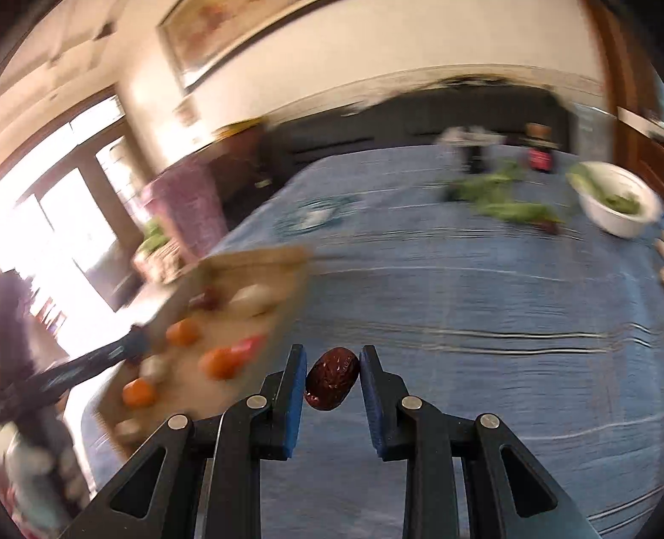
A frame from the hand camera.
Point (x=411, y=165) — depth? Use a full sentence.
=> The camera's distance to point (x=411, y=165) comes out to 50.2 centimeters.
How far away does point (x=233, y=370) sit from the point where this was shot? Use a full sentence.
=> The depth of point (x=233, y=370) is 22.1 centimeters.
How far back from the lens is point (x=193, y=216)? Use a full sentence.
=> From the lens, point (x=193, y=216) is about 134.0 centimeters away.
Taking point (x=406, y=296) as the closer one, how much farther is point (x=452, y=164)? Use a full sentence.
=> Subtracting the depth of point (x=406, y=296) from that of point (x=452, y=164) gives 20.4 centimeters.
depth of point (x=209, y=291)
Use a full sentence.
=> The camera's distance to point (x=209, y=291) comes out to 31.7 centimeters.
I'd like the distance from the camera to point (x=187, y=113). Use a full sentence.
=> From the lens, point (x=187, y=113) is about 193.7 centimeters away.
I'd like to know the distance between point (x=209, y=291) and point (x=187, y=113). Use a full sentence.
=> Between point (x=209, y=291) and point (x=187, y=113), the distance is 258.1 centimeters.
